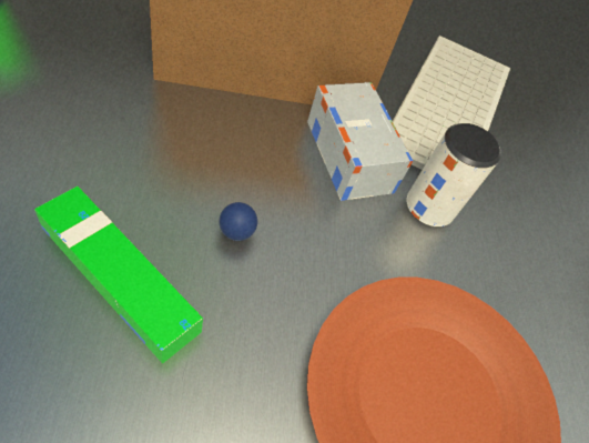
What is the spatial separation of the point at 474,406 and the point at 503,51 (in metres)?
0.65

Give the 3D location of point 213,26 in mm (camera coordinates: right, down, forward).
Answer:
(-99, -238, 625)

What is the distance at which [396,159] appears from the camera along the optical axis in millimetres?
600

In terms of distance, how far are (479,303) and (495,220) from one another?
0.15m

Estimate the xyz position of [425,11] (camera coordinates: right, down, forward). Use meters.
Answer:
(0.236, -0.378, 0.923)

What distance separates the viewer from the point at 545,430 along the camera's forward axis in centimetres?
49.5

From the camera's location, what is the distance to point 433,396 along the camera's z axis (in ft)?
1.66

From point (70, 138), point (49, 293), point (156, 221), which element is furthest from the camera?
point (70, 138)

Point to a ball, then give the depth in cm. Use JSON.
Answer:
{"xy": [237, 221], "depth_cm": 53.9}

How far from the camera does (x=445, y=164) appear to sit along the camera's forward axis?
56.0 cm

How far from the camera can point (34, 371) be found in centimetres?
45.2

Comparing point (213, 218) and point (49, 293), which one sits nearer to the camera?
point (49, 293)

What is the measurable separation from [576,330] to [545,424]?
0.14 metres

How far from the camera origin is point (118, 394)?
0.45m

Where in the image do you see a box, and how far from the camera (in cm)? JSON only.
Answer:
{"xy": [357, 141], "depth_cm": 60.5}

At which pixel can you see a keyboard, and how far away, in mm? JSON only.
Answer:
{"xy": [448, 97], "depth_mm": 766}

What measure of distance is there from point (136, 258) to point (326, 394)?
0.23 metres

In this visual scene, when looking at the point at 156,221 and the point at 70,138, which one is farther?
the point at 70,138

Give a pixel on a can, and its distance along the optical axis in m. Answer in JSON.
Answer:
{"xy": [453, 173], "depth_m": 0.559}

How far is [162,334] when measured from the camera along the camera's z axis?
1.496 feet

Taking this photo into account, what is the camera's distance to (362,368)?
1.666 ft
